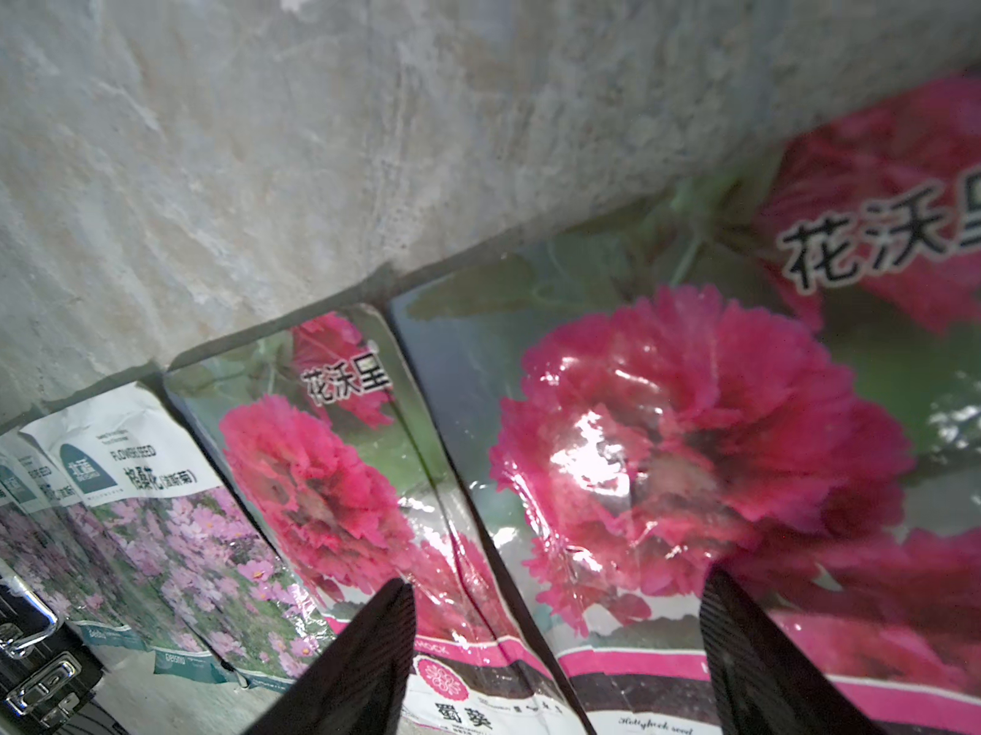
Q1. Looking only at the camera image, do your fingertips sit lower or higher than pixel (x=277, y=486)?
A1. Lower

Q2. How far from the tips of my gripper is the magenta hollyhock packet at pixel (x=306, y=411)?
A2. Approximately 81 millimetres

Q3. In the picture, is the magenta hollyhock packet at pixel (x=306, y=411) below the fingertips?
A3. No

